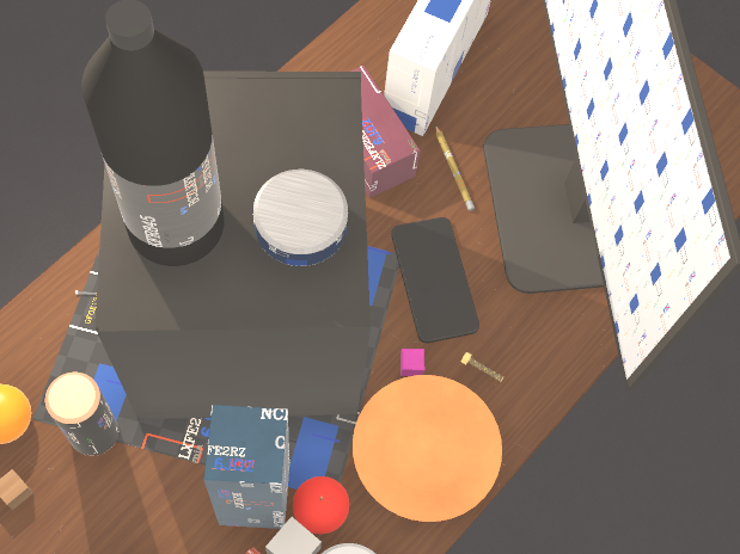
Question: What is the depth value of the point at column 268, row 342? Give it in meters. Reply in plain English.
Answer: Depth: 1.04 metres.

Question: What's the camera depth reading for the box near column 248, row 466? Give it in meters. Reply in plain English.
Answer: Roughly 1.03 metres from the viewpoint.

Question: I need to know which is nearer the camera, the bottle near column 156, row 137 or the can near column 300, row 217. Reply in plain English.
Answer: The bottle, by the look of it.

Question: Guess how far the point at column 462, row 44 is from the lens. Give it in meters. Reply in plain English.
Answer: Somewhere near 1.39 metres.

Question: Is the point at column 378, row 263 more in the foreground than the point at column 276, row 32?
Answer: yes

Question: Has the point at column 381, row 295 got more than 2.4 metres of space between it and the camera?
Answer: no

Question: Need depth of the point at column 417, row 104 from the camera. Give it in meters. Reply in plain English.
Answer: Approximately 1.36 metres.

